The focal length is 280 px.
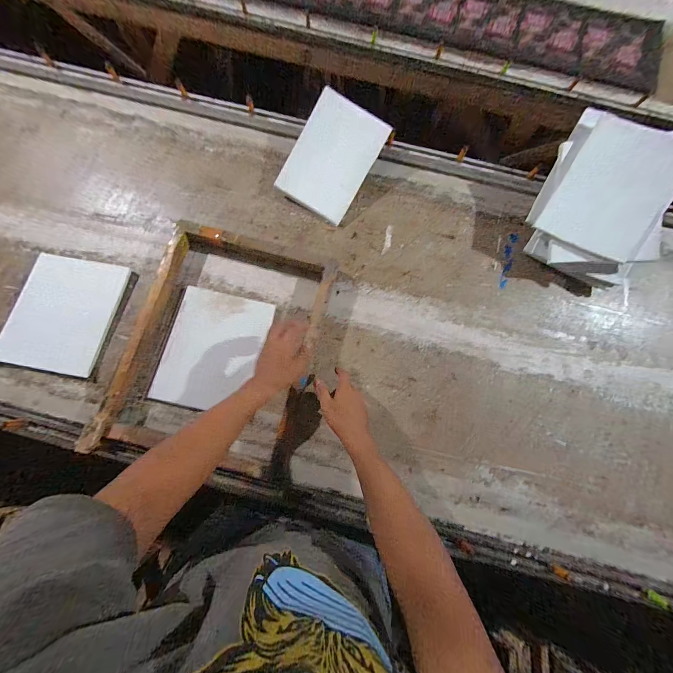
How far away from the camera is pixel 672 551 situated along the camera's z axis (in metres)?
0.585

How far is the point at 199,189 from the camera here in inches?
29.23

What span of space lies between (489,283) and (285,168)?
0.595m

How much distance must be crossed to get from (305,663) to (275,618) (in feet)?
0.236

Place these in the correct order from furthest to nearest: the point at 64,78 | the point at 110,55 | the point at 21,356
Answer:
the point at 110,55 → the point at 64,78 → the point at 21,356

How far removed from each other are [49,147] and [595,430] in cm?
149.0

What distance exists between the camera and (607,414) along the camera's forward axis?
2.102 feet

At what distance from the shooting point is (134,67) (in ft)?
3.416

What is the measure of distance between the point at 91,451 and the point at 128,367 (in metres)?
0.171

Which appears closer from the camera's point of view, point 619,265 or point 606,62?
point 619,265

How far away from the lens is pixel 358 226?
0.735 metres

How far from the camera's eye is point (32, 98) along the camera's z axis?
29.32 inches

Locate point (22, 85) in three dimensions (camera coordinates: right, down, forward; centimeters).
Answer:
(-82.3, -65.9, 74.3)

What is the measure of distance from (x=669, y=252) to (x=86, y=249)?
4.799 feet

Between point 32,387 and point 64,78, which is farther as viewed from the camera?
point 64,78

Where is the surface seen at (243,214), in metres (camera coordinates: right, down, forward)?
(-0.240, -0.315, 0.734)

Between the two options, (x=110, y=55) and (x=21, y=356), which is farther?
(x=110, y=55)

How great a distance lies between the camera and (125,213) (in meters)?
0.718

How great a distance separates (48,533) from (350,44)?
1303 mm

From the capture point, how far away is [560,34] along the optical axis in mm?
887

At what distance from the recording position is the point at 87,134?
740 millimetres

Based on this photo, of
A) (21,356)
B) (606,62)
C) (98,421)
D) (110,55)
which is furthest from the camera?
(110,55)

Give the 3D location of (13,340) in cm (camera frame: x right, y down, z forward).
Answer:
(-72.2, 1.0, 63.3)
